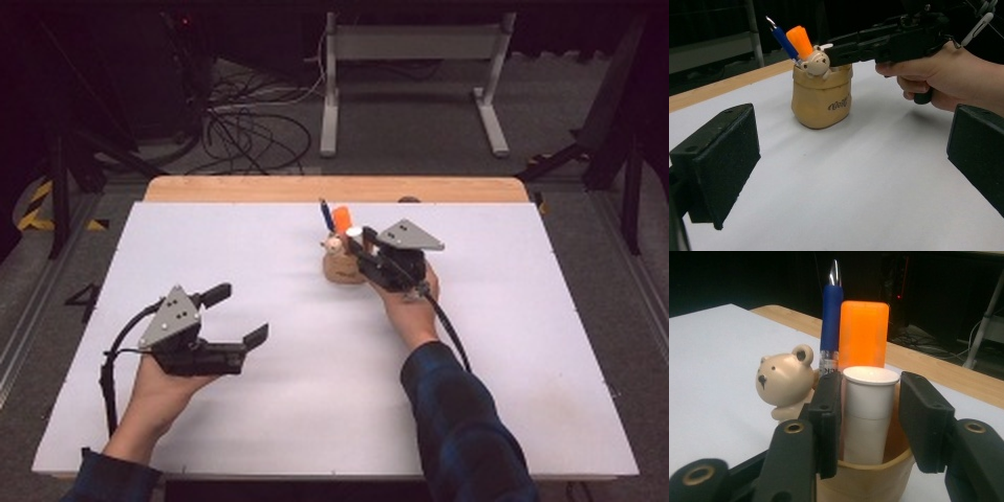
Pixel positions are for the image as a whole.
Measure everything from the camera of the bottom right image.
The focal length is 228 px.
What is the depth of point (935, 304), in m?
1.64
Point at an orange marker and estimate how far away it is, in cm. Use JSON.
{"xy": [865, 334], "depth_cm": 11.7}
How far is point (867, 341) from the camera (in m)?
0.12
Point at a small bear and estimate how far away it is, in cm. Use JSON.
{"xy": [784, 379], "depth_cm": 9.6}
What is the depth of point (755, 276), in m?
1.06
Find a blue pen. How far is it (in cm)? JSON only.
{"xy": [830, 329], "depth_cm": 12.9}
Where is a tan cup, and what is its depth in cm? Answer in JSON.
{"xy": [871, 475], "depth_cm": 8.8}
